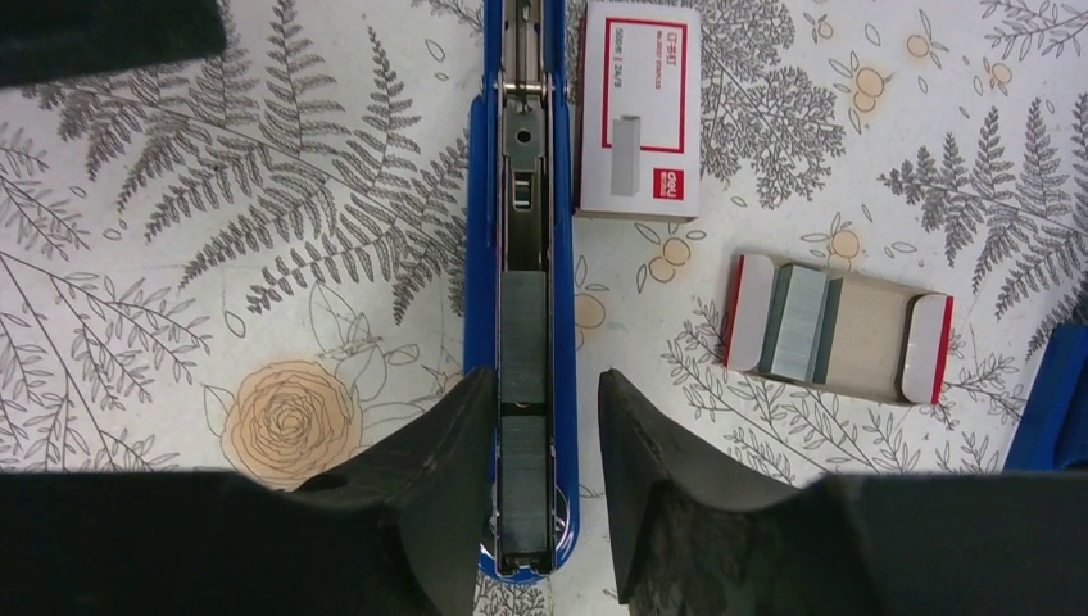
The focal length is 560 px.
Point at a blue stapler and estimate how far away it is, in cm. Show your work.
Location: (518, 288)
Edge pixels: (466, 292), (572, 289)
Span in pixels = sqrt((572 - 466)^2 + (292 - 289)^2) = 106 px
Actual span ≈ 3.1 cm
Depth = focal length * actual span / span in pixels = 560 * 3.1 / 106 = 16.4 cm
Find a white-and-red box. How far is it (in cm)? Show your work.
Location: (640, 37)
Edge pixels: (581, 109), (699, 111)
Span in pixels = sqrt((699 - 581)^2 + (111 - 109)^2) = 118 px
Actual span ≈ 3.8 cm
Depth = focal length * actual span / span in pixels = 560 * 3.8 / 118 = 18.0 cm
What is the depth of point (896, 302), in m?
0.191
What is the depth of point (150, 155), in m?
0.172
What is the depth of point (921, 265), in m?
0.194
